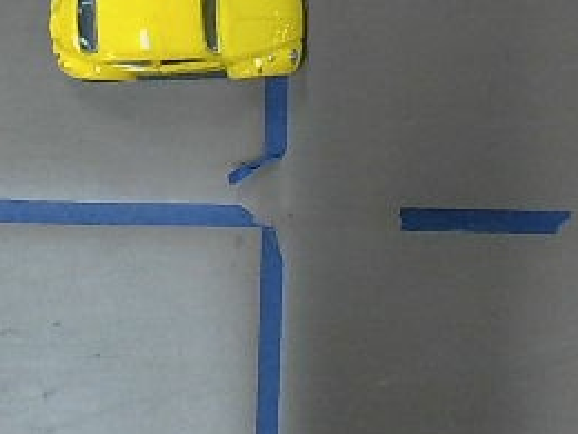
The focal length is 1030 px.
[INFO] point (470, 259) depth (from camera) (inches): 18.2
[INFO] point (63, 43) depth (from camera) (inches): 17.0
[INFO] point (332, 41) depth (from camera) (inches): 18.0
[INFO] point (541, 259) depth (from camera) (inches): 18.2
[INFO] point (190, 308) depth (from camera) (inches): 18.3
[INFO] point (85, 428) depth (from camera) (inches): 18.4
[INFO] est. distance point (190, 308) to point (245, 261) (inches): 1.3
